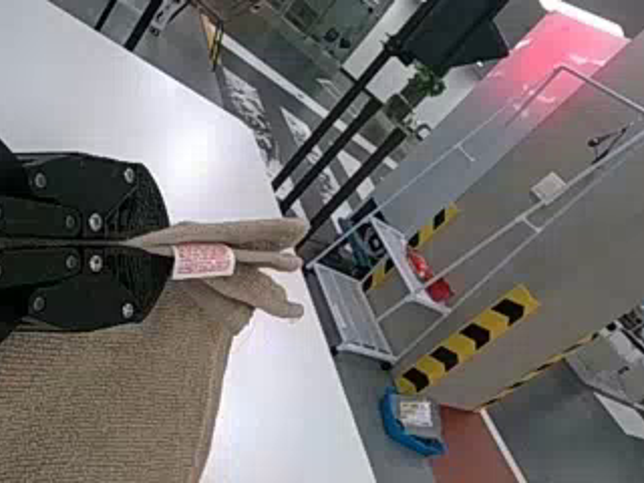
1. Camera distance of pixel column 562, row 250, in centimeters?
Maybe 185.6 centimeters.
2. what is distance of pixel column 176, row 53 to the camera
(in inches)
It's roughly 139.5 inches from the lens.
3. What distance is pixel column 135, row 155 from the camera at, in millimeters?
I'd say 526 millimeters.
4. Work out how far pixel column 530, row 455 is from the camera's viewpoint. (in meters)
2.851 meters.
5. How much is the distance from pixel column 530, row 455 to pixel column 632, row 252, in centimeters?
approx 167.4 centimeters
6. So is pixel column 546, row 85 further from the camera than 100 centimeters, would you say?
yes
